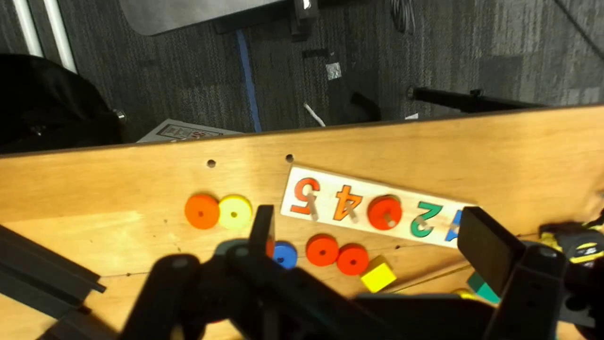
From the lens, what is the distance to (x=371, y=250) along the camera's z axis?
39.7cm

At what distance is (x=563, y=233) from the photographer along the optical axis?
38.5cm

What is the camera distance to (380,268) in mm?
388

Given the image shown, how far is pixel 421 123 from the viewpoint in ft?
1.163

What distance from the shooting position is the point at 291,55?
1147 mm

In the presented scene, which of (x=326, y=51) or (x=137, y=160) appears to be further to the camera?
(x=326, y=51)

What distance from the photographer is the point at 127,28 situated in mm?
1087

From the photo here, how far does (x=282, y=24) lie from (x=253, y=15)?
0.107 m

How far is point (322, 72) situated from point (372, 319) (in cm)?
115.6

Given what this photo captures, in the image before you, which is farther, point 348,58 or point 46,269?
point 348,58

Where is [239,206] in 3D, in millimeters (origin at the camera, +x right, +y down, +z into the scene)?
(-67, 36, 364)

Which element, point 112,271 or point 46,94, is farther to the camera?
point 46,94

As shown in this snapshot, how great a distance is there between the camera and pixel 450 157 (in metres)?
0.368

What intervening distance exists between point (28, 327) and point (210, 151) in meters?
0.301

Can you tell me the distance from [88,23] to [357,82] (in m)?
0.873

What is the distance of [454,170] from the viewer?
14.67 inches

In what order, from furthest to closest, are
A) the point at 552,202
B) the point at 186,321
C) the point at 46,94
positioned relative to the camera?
the point at 46,94 → the point at 552,202 → the point at 186,321

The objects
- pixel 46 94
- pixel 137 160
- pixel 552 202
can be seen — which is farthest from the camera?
pixel 46 94

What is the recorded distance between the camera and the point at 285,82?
117.2cm

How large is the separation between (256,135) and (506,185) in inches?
10.93

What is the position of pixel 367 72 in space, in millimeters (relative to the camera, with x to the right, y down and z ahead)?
(219, -338, 1183)

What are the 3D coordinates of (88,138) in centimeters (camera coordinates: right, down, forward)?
(-61.7, -9.6, 99.4)

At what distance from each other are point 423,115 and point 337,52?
0.386 metres
